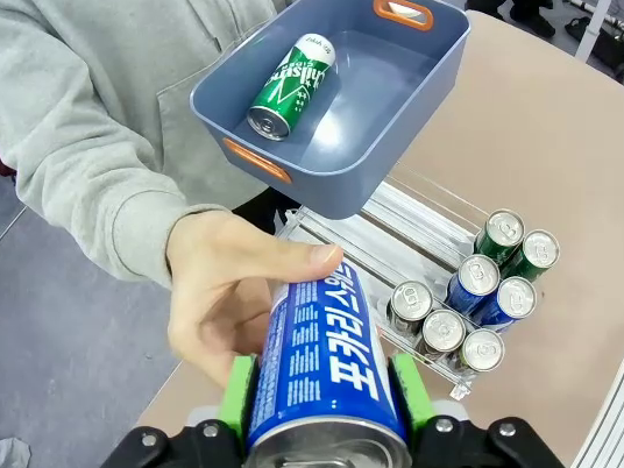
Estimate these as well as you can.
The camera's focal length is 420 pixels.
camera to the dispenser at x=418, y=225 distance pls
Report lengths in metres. 0.658 m.
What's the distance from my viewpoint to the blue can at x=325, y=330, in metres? 0.138 m.
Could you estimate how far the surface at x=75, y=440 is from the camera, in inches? 55.6 in.
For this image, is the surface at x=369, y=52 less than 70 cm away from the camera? Yes.
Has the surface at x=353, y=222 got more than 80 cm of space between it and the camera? No.
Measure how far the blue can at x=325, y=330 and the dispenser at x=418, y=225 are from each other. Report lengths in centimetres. 54.8 cm.
